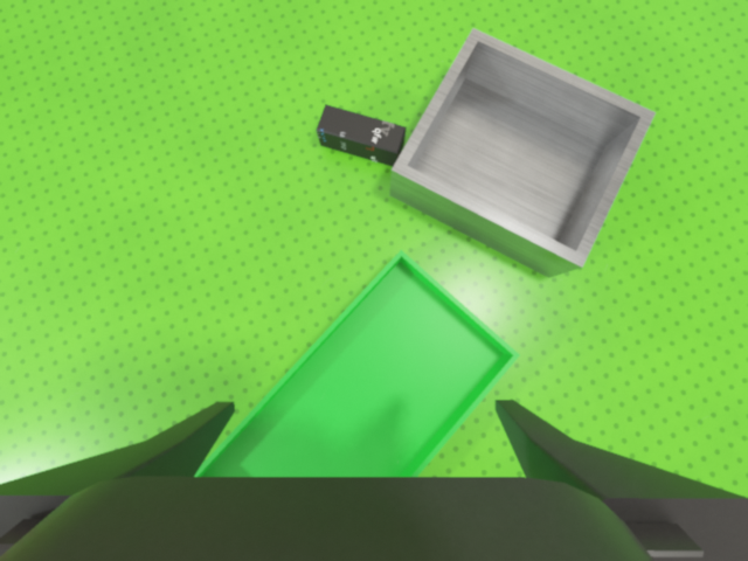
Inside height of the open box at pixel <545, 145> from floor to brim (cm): 3.0 centimeters
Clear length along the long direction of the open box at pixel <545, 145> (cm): 9.9 centimeters
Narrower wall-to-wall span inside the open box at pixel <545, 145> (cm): 8.6 centimeters
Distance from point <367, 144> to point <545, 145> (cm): 11.3 centimeters
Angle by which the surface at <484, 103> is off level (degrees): 0 deg
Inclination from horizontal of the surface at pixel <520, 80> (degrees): 90 deg
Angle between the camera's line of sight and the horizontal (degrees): 81 deg
